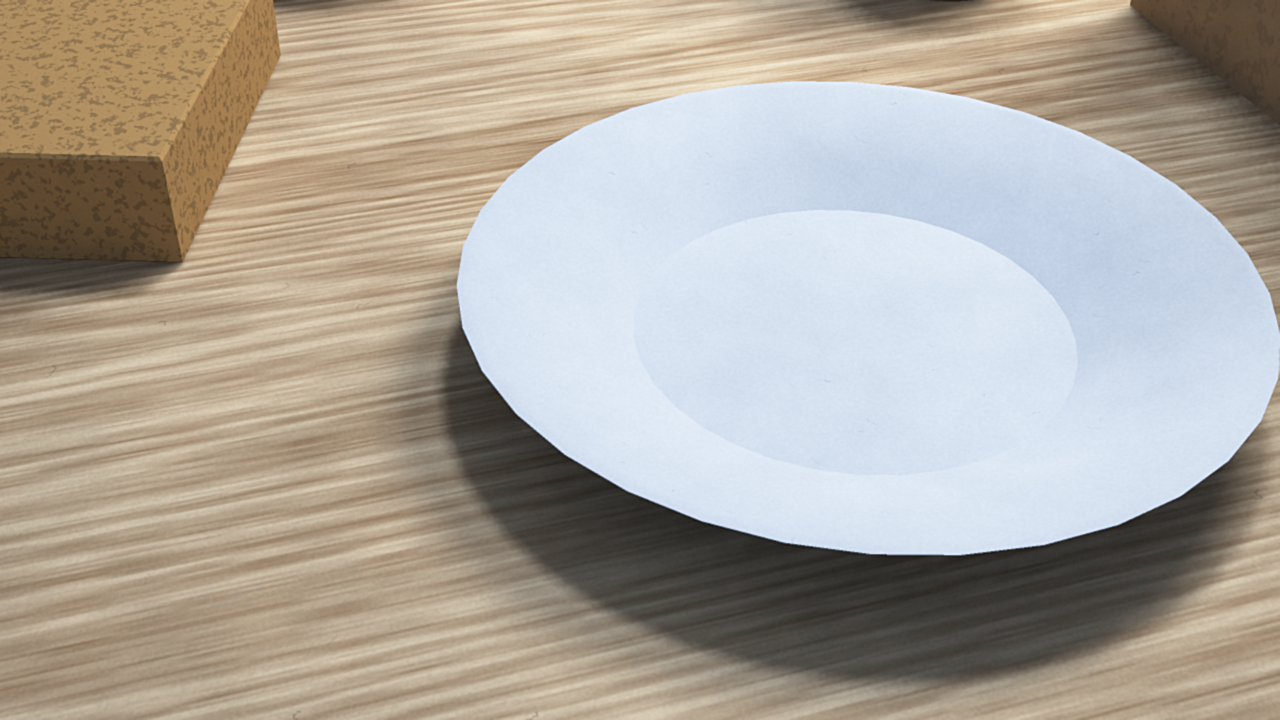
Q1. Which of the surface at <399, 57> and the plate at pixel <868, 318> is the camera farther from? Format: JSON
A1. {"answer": "surface at <399, 57>"}

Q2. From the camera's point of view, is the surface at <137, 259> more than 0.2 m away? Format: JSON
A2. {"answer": true}

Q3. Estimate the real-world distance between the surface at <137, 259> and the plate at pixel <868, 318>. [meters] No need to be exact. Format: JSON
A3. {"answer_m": 0.17}

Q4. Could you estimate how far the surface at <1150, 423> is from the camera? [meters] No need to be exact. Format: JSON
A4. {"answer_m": 0.29}

